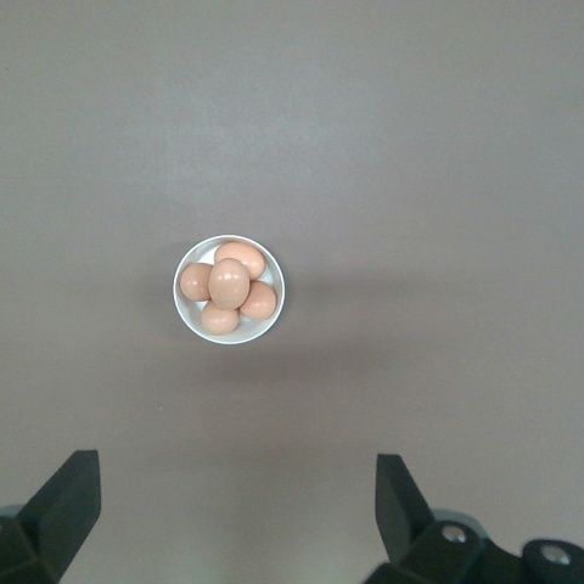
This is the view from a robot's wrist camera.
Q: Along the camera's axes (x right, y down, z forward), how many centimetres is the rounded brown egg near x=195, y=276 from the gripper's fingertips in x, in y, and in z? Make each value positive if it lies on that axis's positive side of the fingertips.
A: (-7.2, -7.8, 34.1)
